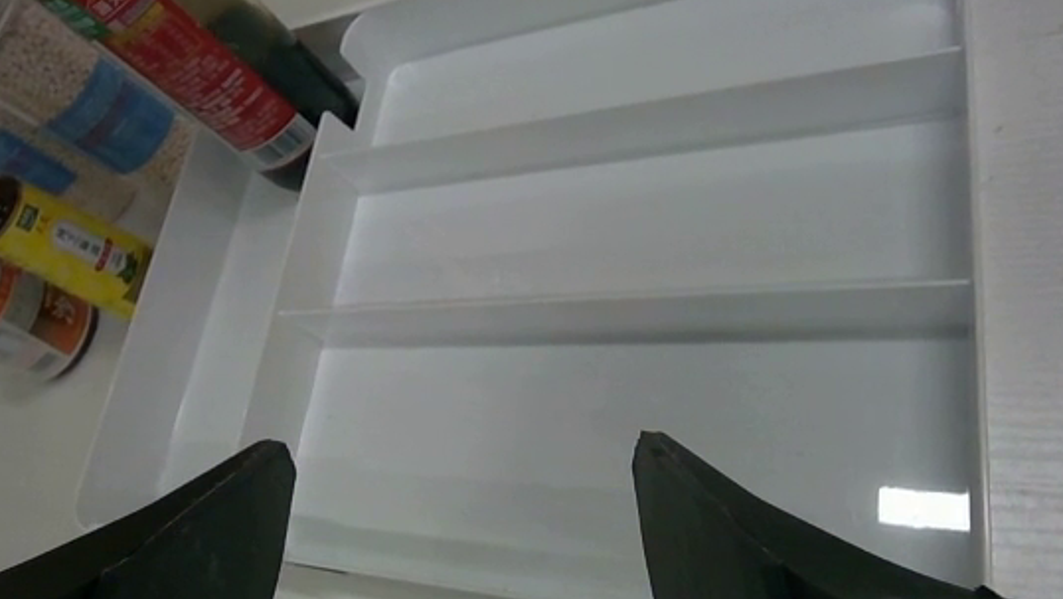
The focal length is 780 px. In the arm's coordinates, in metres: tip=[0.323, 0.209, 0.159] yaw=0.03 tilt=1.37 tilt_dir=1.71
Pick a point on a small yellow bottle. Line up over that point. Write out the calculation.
Small yellow bottle: pixel (78, 252)
Going straight down, the gripper lands at: (675, 571)
Offset right in the picture: about -0.256 m
Offset up in the picture: about 0.170 m
Picture right, in the arm's axes = (cos(yaw), sin(yaw)) = (cos(0.03), sin(0.03)) = (1.000, 0.030)
Picture up, in the arm's axes = (-sin(yaw), cos(yaw)) = (-0.030, 1.000)
Move = offset right * picture right + offset up * picture up = -0.256 * (1.000, 0.030) + 0.170 * (-0.030, 1.000) = (-0.261, 0.162) m
Target = tip + move = (0.323, 0.209) + (-0.261, 0.162) = (0.062, 0.371) m
Length of the move = sqrt((-0.261)^2 + 0.162^2) = 0.307 m
Lined up before the move (within 0.02 m)? 0.307 >= 0.02, so no
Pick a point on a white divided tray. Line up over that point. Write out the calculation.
White divided tray: pixel (645, 186)
Going straight down, the gripper lands at: (675, 571)
Offset right in the picture: about 0.009 m (measured in the arm's xy plane; from this camera angle, the point appears left of the landing spot)
Offset up in the picture: about 0.150 m
Picture right, in the arm's axes = (cos(yaw), sin(yaw)) = (cos(0.03), sin(0.03)) = (1.000, 0.030)
Picture up, in the arm's axes = (-sin(yaw), cos(yaw)) = (-0.030, 1.000)
Move = offset right * picture right + offset up * picture up = 0.009 * (1.000, 0.030) + 0.150 * (-0.030, 1.000) = (0.004, 0.150) m
Target = tip + move = (0.323, 0.209) + (0.004, 0.150) = (0.327, 0.359) m
Length of the move = sqrt(0.004^2 + 0.150^2) = 0.150 m
Lined up before the move (within 0.02 m)? 0.150 >= 0.02, so no
